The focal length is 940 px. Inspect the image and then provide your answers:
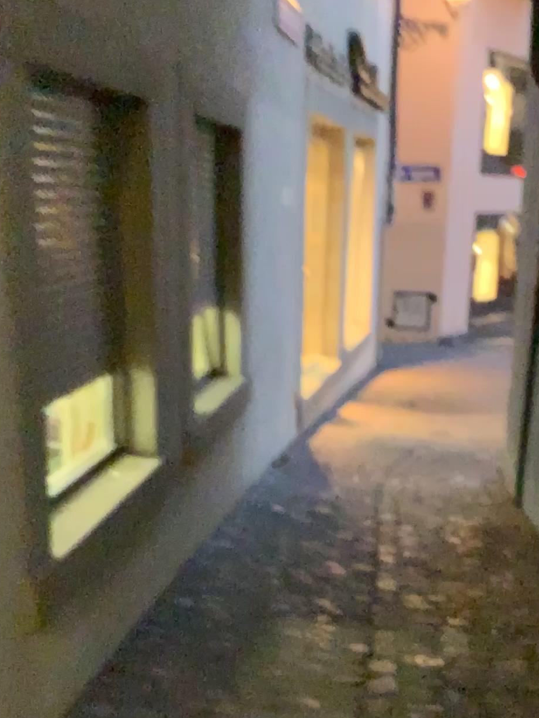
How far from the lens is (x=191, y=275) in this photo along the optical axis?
383cm

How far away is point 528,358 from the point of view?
481cm

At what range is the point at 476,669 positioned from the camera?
2843mm

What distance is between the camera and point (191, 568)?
3.66 metres

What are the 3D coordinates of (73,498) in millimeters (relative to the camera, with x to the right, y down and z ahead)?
(-555, 397, 2670)

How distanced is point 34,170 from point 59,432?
980 mm

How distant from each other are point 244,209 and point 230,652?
2.40 meters

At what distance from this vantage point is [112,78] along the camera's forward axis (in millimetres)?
2721

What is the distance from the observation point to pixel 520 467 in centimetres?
477

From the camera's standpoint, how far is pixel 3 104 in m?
2.03

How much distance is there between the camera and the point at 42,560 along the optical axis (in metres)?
2.30

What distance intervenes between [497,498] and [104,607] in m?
2.69

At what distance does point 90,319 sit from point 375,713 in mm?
1423

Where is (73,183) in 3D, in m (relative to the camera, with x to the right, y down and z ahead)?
(-0.55, -0.49, 2.70)

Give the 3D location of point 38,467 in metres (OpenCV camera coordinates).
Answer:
(-0.56, 0.26, 2.28)

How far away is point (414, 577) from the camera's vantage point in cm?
370

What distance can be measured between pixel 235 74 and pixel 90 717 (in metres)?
2.88
